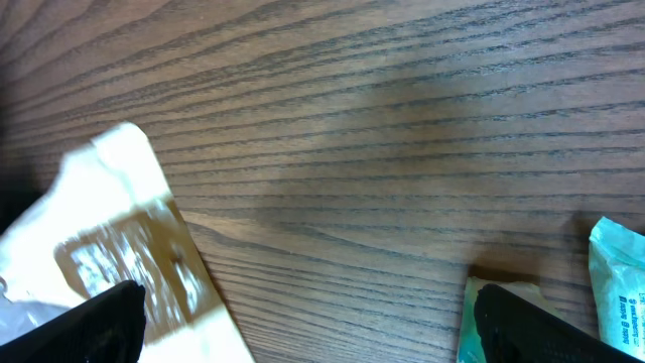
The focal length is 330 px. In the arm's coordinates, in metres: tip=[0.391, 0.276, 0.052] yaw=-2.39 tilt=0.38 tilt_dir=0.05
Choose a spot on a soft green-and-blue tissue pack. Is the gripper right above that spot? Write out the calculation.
Soft green-and-blue tissue pack: pixel (617, 247)
Spot straight below the gripper: (356, 234)
Gap right in the picture ≈ 0.086 m
Gap up in the picture ≈ 0.013 m (as if seen from straight overhead; perspective puts the point's pixel below the landing spot)
Picture right, in the arm's axes = (cos(yaw), sin(yaw)) = (cos(-2.39), sin(-2.39)) = (-0.731, -0.683)
Picture up, in the arm's axes = (-sin(yaw), cos(yaw)) = (0.683, -0.731)
Move = gap right * picture right + gap up * picture up = 0.086 * (-0.731, -0.683) + 0.013 * (0.683, -0.731) = (-0.054, -0.068) m
Target = tip + move = (0.391, 0.276) + (-0.054, -0.068) = (0.337, 0.208) m
Length of the move = sqrt((-0.054)^2 + (-0.068)^2) = 0.087 m
Lined up (within 0.02 m)? 0.087 >= 0.02, so no
